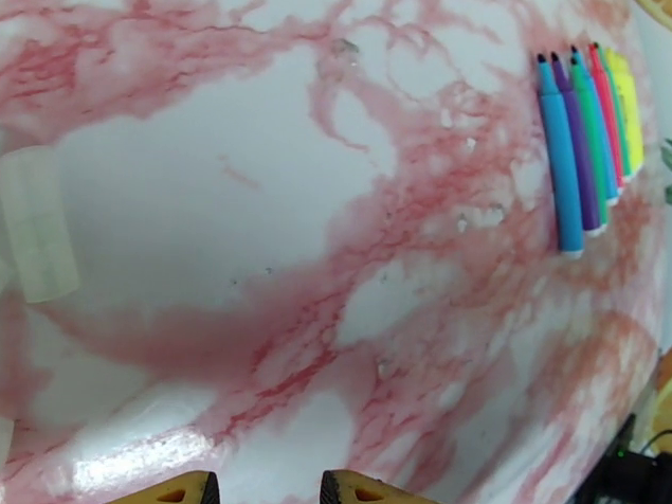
### If the green pen near x=591, y=113 were shoved to the right across the picture, would it head toward the edge or the middle?
the edge

### To push the blue pen near x=558, y=133 off the farther of the photo's left and right edges, which side of it do I poke, left or right?
right

